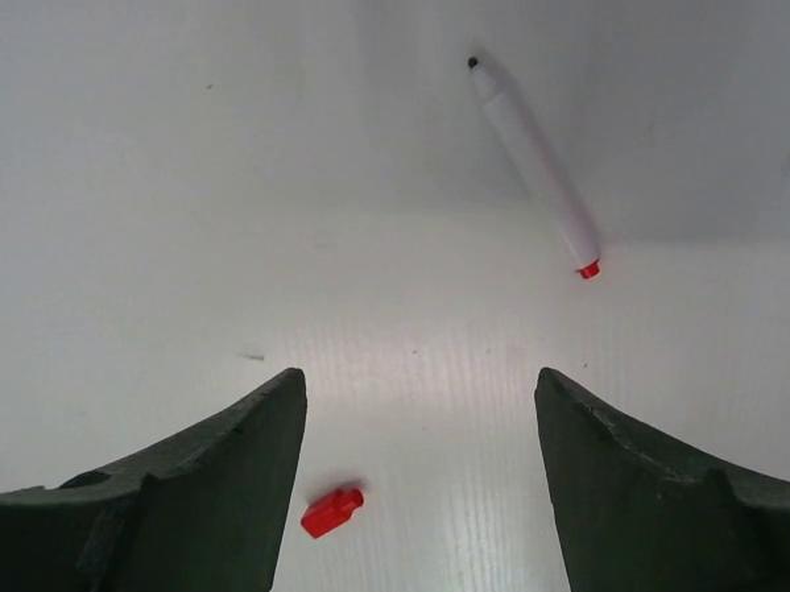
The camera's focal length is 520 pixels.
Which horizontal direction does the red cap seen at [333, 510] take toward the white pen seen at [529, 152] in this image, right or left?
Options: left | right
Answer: right
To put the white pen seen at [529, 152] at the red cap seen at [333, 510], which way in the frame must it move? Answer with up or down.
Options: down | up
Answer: down
